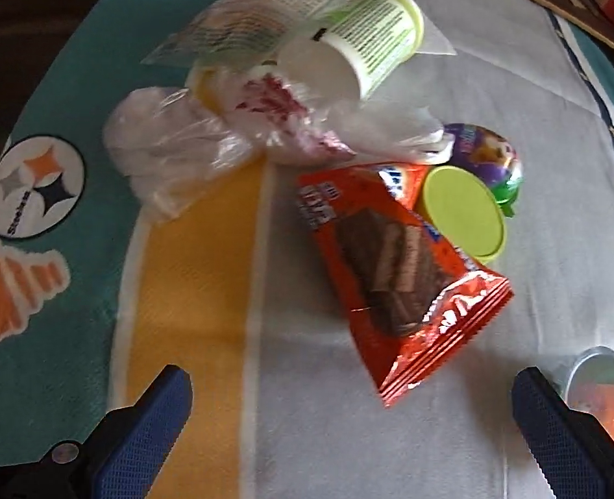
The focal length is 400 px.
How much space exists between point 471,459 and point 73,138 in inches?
9.60

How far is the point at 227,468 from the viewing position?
13.0 cm

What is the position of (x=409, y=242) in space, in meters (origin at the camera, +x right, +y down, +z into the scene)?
(0.038, -0.003, 0.146)

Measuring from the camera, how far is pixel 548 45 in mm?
349

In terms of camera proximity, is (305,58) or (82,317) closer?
(82,317)

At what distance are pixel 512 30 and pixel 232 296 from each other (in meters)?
0.391

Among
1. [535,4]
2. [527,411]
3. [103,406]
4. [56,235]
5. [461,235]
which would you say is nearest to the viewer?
[527,411]

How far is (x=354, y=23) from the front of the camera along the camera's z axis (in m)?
0.178

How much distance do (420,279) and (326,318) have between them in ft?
0.142

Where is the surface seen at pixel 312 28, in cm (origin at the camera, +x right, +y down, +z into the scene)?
(0.0, -10.5, 16.8)

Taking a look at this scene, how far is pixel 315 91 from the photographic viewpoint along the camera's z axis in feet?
0.573

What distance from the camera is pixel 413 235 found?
14.6cm

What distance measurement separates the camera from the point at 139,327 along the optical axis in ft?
0.473

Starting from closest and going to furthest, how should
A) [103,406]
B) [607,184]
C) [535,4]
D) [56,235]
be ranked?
1. [103,406]
2. [56,235]
3. [607,184]
4. [535,4]

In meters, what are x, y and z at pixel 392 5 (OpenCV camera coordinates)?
(0.045, -0.140, 0.194)

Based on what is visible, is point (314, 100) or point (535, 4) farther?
point (535, 4)

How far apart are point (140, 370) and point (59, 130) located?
13.0 cm

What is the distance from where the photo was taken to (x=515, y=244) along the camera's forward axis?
0.678 ft

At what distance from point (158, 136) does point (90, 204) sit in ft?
0.148

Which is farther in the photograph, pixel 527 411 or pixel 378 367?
pixel 378 367

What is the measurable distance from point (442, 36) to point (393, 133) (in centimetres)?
17.9

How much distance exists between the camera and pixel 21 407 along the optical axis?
0.118 meters

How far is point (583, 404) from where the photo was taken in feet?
0.498
